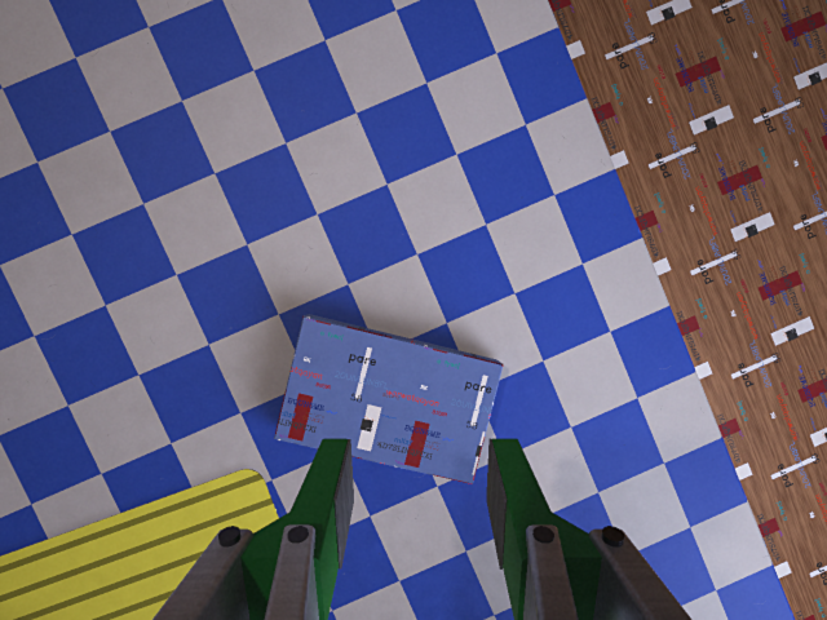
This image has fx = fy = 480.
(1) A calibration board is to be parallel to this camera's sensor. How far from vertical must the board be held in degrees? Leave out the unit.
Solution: 86
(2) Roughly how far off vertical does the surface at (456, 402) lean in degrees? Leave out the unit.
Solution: 90
